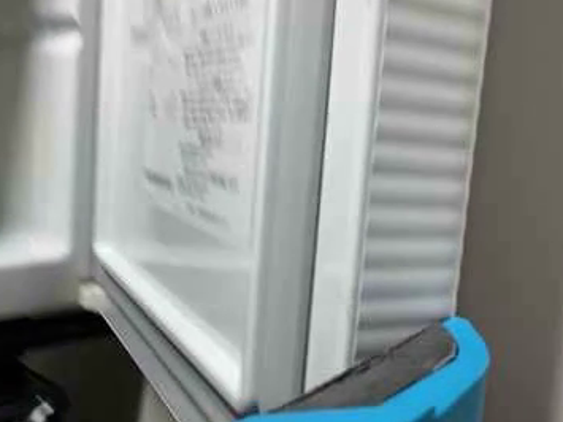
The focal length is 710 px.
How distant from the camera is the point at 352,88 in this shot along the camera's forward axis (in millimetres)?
149

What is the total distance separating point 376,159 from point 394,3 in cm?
3.1

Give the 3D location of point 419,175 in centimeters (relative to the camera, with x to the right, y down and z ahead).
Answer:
(3.0, -0.8, 15.2)

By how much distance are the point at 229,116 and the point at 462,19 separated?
0.09 metres

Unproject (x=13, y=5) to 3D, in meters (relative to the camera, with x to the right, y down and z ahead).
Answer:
(-0.161, -0.124, 0.464)

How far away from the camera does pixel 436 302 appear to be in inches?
6.22

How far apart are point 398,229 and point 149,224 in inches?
7.51

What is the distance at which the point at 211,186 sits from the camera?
24.1 cm

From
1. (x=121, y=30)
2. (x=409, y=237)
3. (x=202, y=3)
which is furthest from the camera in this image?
(x=121, y=30)

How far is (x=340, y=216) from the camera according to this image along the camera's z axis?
0.15m

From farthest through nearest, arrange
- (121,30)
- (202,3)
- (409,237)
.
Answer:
(121,30) > (202,3) > (409,237)

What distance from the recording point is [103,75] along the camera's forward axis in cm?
41.4

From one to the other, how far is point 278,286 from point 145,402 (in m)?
0.36

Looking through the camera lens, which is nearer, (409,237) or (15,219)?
(409,237)

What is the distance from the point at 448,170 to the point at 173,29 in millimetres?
164

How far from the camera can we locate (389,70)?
0.477ft

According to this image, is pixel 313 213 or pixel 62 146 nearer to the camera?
pixel 313 213

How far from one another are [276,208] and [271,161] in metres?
0.01

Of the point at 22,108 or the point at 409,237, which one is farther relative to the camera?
the point at 22,108

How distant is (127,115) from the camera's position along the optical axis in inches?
14.29

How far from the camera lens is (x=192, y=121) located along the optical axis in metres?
0.26

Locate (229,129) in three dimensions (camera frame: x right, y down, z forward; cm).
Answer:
(-1.6, -2.5, 22.7)

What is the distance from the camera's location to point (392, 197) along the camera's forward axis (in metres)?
0.15
